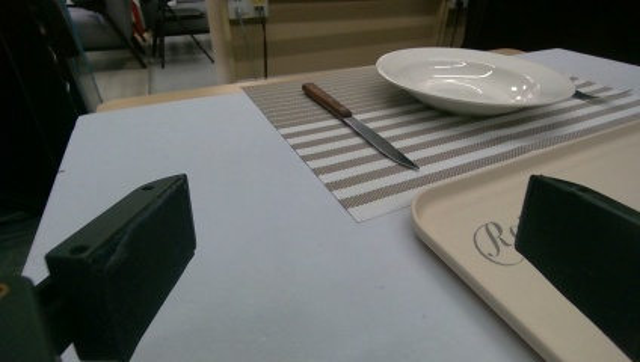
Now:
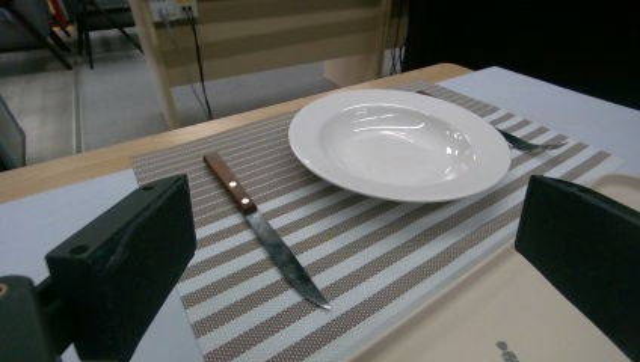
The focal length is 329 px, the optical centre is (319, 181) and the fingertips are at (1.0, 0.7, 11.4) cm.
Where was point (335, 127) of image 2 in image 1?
[414, 71]
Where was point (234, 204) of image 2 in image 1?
[332, 114]
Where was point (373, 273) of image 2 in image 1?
[453, 156]
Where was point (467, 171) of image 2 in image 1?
[531, 98]
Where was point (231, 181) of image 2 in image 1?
[329, 98]
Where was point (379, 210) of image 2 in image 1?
[456, 124]
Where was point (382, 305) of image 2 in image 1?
[462, 172]
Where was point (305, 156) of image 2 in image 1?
[395, 78]
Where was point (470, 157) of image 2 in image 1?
[535, 91]
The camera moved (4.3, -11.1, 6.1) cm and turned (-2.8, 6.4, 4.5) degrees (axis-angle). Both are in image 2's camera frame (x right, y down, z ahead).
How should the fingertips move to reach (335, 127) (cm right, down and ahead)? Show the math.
Match in image 1: (414, 71)
Lens distortion: small
Corrected for the turn = (414, 71) rotated by (2.8, -6.4, -4.5) degrees = (367, 50)
Shift in y = 50 - 127 = -77 px
Pixels from centre = 50 - 181 = -131 px
Depth = (focal length * move down - pixels from centre * move ahead) / shift = (329 * (-11.1) - (-131) * 6.1) / (-77) = (-3651.9 - (-799.1)) / (-77) = -2852.8 / (-77) = 37.0 cm
Right of the camera = (x - centre x) * depth / focal length = (335 - 319) * 37.0 / 329 = 1.8 cm
Down from the camera = (y - centre y) * depth / focal length = (127 - 181) * 37.0 / 329 = -6.1 cm
Offset = (right, down, depth) - fingertips = (1.8, -6.1, 37.0) - (1.0, 0.7, 11.4) = (0.8, -6.8, 25.6) cm
Is that point where the fingertips would close? no
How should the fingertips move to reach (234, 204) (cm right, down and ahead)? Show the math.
Match in image 1: (332, 114)
Lens distortion: small
Corrected for the turn = (332, 114) rotated by (2.8, -6.4, -4.5) degrees = (289, 97)
Shift in y = 97 - 204 = -107 px
Pixels from centre = 97 - 181 = -84 px
Depth = (focal length * move down - pixels from centre * move ahead) / shift = (329 * (-11.1) - (-84) * 6.1) / (-107) = (-3651.9 - (-512.4)) / (-107) = -3139.5 / (-107) = 29.3 cm
Right of the camera = (x - centre x) * depth / focal length = (234 - 319) * 29.3 / 329 = -7.6 cm
Down from the camera = (y - centre y) * depth / focal length = (204 - 181) * 29.3 / 329 = 2.0 cm
Offset = (right, down, depth) - fingertips = (-7.6, 2.0, 29.3) - (1.0, 0.7, 11.4) = (-8.6, 1.3, 17.9) cm
Is that point where the fingertips would close? no
